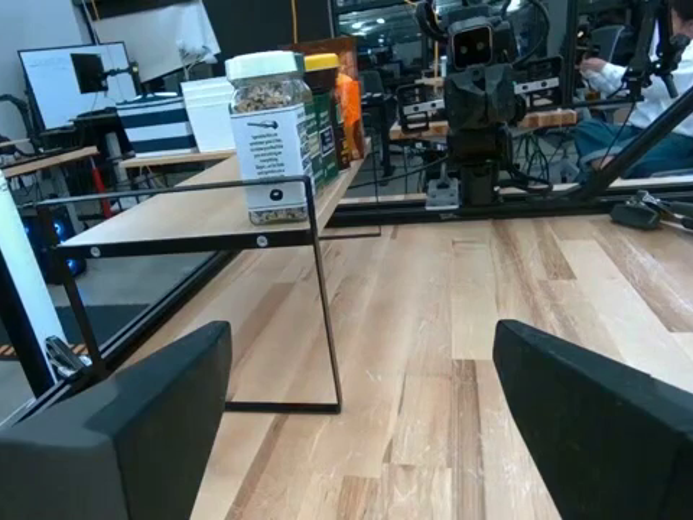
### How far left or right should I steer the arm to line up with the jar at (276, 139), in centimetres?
left by 4.3 cm

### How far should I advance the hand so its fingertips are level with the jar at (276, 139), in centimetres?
20.7 cm

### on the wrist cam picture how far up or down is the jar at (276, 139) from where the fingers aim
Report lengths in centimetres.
up by 2.9 cm

